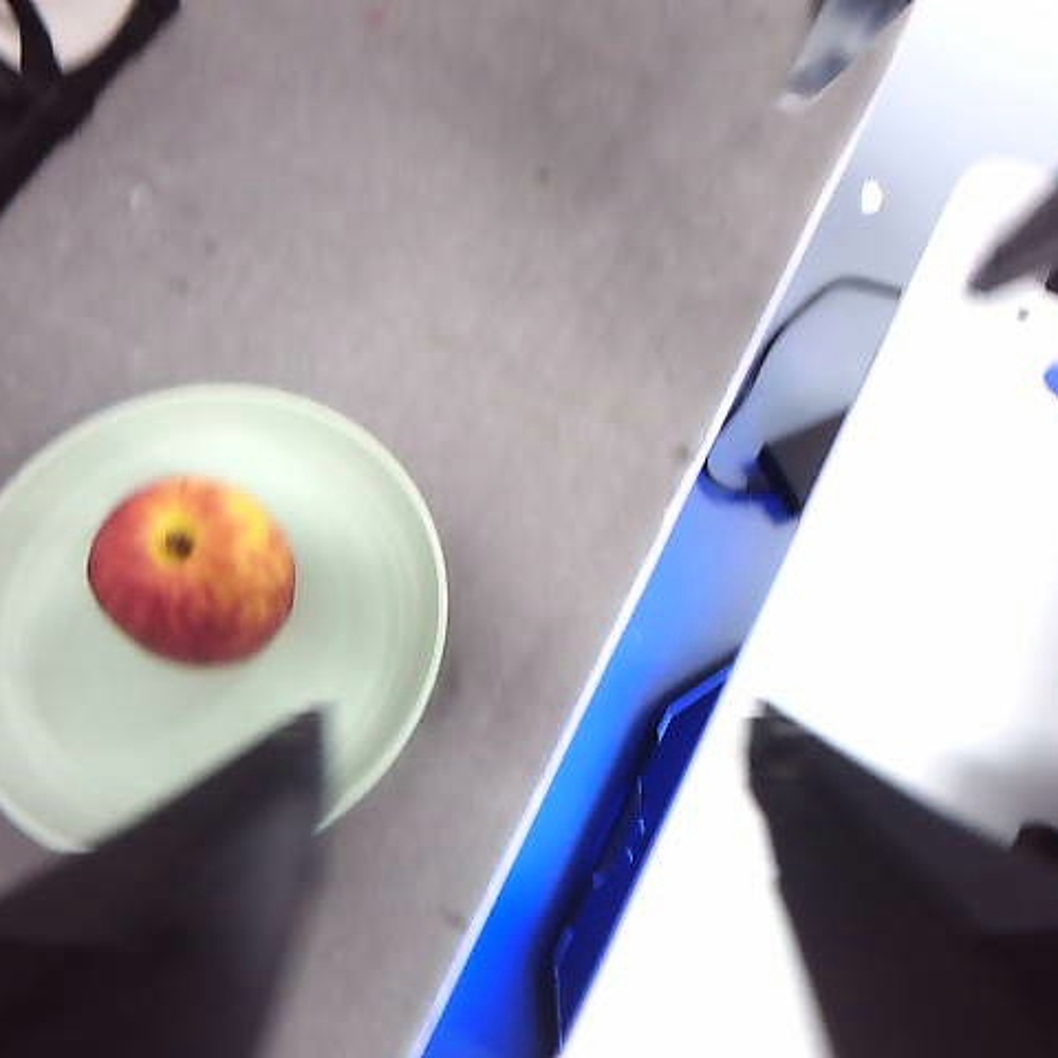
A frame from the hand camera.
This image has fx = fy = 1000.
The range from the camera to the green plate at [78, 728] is 406 millimeters.
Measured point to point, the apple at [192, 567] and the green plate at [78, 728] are 95 millimeters apart.
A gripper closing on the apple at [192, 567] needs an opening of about 76 millimeters.
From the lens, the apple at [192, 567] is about 371 millimeters away.
